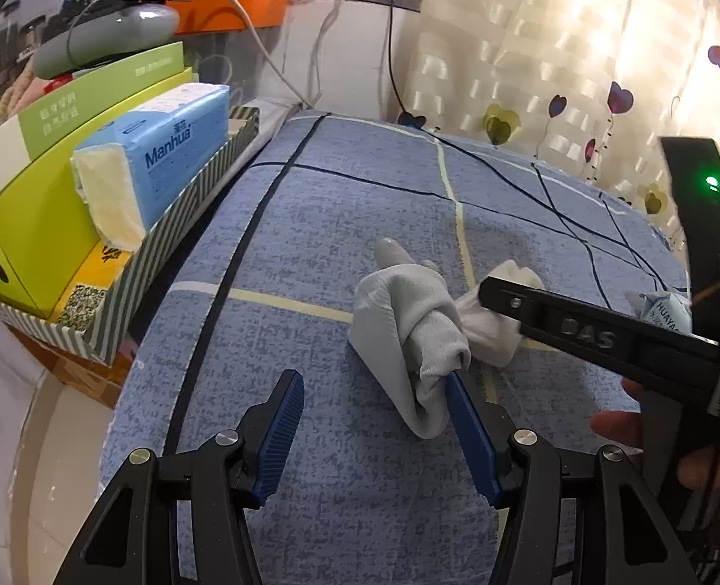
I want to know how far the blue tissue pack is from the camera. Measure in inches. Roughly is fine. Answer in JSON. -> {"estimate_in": 6}
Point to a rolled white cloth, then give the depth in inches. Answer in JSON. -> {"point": [497, 331], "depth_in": 6}
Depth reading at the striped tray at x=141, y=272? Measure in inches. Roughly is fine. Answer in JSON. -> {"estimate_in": 6}
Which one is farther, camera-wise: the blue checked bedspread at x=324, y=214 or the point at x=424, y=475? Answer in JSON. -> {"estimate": "blue checked bedspread at x=324, y=214"}
